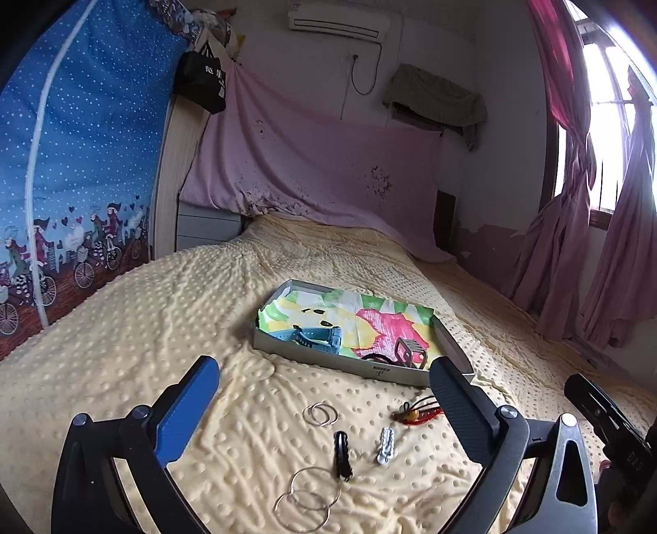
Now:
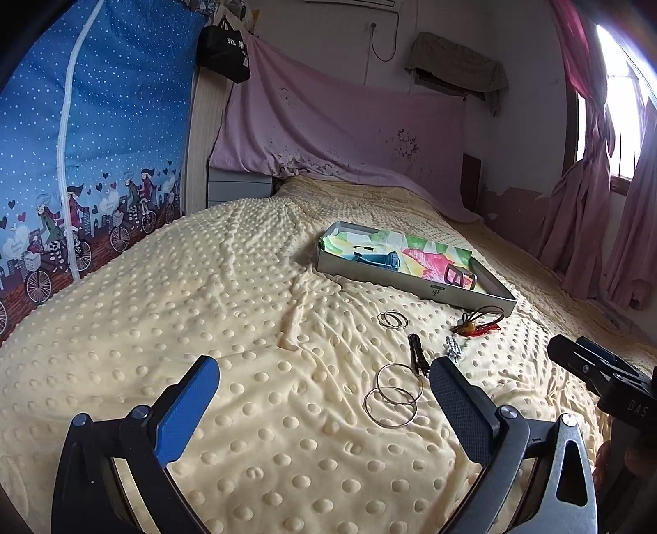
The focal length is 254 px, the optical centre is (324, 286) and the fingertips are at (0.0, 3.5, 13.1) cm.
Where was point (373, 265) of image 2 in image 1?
[311, 344]
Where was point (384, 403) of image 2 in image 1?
[296, 508]
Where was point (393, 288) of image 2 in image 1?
[331, 371]
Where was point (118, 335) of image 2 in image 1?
[58, 417]
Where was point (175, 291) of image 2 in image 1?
[110, 369]
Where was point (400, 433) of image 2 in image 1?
out of view
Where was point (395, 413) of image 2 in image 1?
[305, 519]
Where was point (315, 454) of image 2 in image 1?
out of view
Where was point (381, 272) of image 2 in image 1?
[317, 355]
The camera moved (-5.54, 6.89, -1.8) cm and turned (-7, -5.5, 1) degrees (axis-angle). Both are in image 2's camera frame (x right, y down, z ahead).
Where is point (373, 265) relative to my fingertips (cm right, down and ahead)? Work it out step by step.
Same point in image 1: (311, 344)
Lens distortion: small
Corrected for the turn = (311, 344) rotated by (7, 5.5, -1) degrees = (336, 312)
Parallax in y = 312 - 265 = 47 px
Pixels from centre = 312 - 286 = 26 px
Depth = (focal length · move down - pixels from centre · move ahead) / parallax = (254 · 6.89 - 26 · (-1.8)) / 47 = (1750.06 - (-46.8)) / 47 = 1796.86 / 47 = 38.2 cm
Right of the camera ≈ 7.5 cm
Down from the camera ≈ -3.3 cm
Offset = (right, down, depth) - fingertips = (7.5, -3.3, 38.2) - (0.0, 3.5, 13.1) = (7.5, -6.8, 25.1) cm
Between the fingers? no
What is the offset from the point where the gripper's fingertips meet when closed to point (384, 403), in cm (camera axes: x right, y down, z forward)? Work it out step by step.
Same point in image 1: (296, 508)
Lens distortion: too large to triangulate
Depth ≈ 18.8 cm
Right of the camera ≈ 4.9 cm
Down from the camera ≈ 9.6 cm
Offset = (right, down, depth) - fingertips = (4.9, 9.6, 18.8) - (0.0, 3.5, 13.1) = (4.9, 6.1, 5.7) cm
Between the fingers? no
